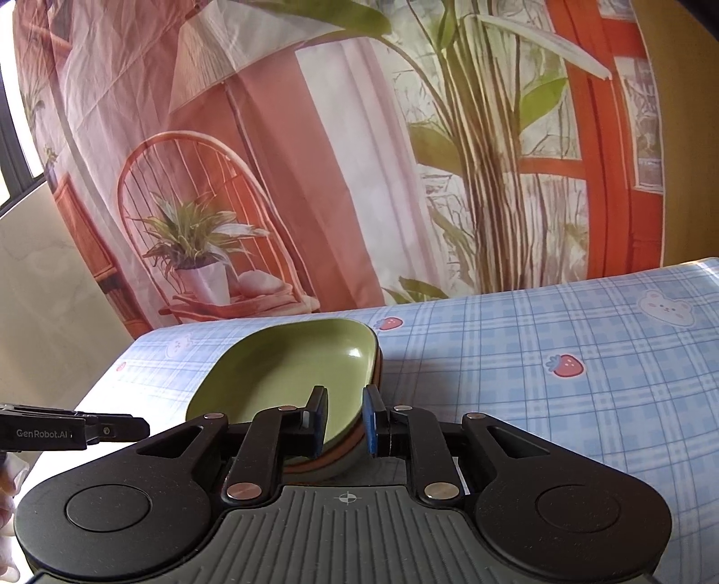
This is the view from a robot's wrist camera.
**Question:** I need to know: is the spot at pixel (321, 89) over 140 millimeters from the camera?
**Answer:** yes

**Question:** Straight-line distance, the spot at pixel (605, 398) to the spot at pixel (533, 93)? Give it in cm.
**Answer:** approximately 28.8 centimeters

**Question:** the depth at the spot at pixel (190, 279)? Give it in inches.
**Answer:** approximately 24.0 inches

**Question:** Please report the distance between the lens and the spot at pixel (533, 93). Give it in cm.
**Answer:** approximately 24.2 centimeters

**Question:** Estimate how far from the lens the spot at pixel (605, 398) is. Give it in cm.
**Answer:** approximately 17.8 centimeters

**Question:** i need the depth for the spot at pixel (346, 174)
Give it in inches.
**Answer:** approximately 15.3 inches

